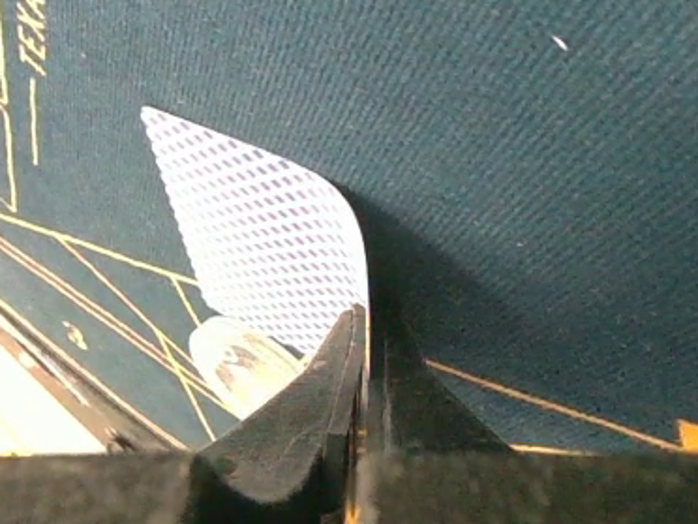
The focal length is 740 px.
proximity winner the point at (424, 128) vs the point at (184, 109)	The point at (424, 128).
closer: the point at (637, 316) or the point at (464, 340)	The point at (637, 316).
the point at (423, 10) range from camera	9.2 cm.
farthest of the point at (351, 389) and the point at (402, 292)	The point at (402, 292).
